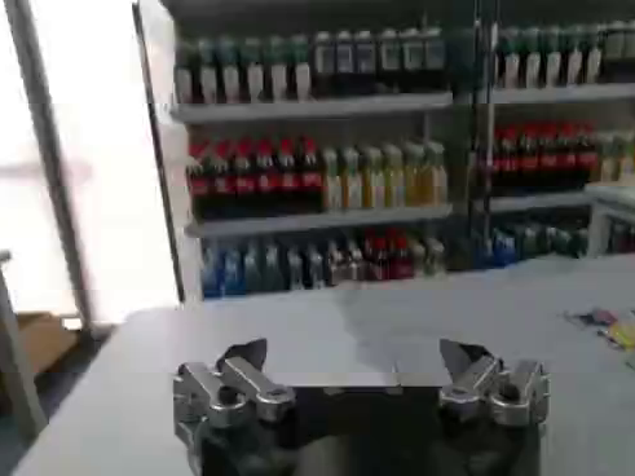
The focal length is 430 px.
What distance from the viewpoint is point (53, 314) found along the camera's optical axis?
6.239ft

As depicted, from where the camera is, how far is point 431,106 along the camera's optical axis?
1362 millimetres

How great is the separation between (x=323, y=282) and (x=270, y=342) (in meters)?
0.94

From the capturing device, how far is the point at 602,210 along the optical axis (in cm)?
128.5

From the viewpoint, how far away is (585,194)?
4.620ft

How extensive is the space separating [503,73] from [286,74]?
2.360 feet

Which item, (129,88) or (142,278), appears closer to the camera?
(129,88)

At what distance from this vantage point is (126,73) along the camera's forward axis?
5.952ft

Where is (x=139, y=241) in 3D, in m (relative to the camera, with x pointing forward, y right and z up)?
(1.989, -0.820, -0.015)

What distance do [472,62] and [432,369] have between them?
1.06 meters

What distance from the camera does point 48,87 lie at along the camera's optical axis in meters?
1.80

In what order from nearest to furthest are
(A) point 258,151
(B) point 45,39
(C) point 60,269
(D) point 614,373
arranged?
(D) point 614,373 < (A) point 258,151 < (B) point 45,39 < (C) point 60,269

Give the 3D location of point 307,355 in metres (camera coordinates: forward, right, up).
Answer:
(0.482, -0.011, -0.132)

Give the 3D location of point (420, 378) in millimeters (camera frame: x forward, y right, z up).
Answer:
(424, 104, -141)

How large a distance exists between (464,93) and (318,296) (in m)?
0.95

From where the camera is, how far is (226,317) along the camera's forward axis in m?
0.58

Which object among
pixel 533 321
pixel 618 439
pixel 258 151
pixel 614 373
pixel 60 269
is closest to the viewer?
pixel 618 439

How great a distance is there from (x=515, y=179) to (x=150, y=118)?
3.899 ft

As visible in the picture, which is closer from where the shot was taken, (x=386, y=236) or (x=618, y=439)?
(x=618, y=439)

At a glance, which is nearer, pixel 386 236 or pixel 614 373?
pixel 614 373

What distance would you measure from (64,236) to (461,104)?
5.689ft

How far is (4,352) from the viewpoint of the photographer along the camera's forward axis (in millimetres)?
1009

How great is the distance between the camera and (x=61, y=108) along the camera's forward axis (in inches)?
71.94
